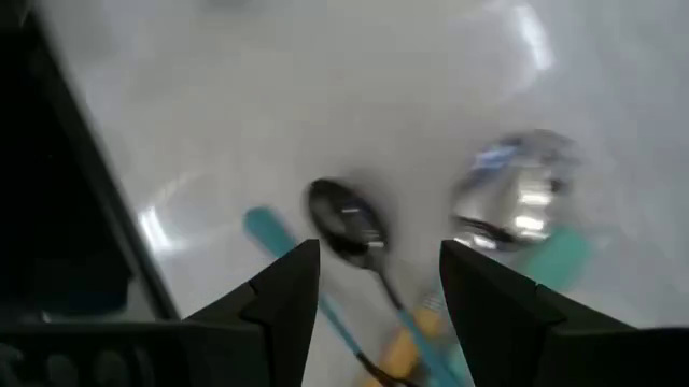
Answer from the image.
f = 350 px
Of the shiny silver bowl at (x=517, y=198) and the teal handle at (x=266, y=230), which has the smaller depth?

the shiny silver bowl

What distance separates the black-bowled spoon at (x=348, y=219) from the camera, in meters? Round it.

0.19m

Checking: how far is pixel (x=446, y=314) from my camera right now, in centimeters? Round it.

18cm

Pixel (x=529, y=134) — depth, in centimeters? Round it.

16cm

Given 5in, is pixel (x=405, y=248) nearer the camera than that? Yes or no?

no

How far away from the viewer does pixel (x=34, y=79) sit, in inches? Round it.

10in

